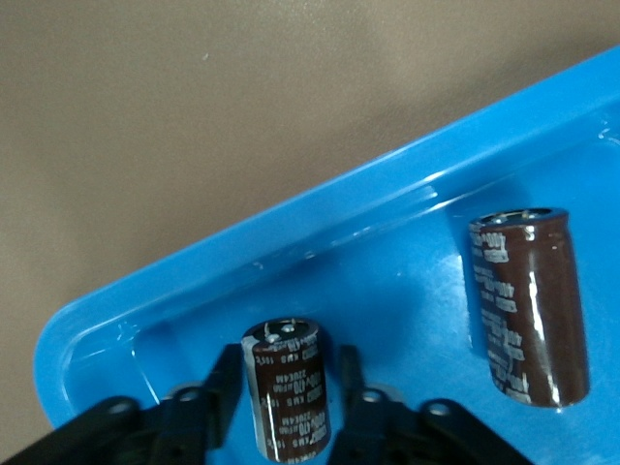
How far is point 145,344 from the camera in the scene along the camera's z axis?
0.164m

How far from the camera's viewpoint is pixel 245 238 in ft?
0.406

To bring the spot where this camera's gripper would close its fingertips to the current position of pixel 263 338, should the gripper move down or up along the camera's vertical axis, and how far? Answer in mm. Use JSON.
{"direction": "up", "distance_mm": 25}

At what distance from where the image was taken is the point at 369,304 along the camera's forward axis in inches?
5.98

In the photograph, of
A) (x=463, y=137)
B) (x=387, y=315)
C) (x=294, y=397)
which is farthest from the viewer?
(x=387, y=315)

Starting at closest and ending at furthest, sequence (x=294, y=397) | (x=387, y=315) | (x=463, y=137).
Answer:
(x=463, y=137) < (x=294, y=397) < (x=387, y=315)

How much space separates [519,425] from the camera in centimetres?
15.2

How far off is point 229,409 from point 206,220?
76 millimetres

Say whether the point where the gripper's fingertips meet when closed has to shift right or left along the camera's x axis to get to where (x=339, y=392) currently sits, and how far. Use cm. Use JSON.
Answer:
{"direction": "right", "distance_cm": 2.2}

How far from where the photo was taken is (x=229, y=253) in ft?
0.412

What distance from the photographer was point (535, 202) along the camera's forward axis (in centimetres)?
13.7

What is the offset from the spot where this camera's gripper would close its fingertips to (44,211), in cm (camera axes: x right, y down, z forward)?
(-11.3, -7.4, 0.6)

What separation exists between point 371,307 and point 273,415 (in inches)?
2.15

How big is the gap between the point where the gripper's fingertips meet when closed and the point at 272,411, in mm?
33

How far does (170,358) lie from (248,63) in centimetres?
13.1

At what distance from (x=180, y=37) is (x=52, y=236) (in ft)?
0.350

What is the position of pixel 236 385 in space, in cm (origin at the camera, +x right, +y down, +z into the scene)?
(-3.1, 6.1, 15.3)

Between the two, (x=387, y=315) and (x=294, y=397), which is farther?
(x=387, y=315)

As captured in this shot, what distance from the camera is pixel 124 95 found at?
156mm

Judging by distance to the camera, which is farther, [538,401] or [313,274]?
[313,274]

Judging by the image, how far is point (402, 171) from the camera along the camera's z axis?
114 mm

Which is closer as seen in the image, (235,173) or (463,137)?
(463,137)

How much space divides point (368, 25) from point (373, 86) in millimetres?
22

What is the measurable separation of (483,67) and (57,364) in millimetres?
195

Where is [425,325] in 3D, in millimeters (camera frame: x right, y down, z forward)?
(45, 36, 150)

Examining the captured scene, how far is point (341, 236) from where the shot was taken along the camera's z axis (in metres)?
0.148

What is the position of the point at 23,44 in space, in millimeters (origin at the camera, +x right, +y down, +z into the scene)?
(-123, -82, 158)
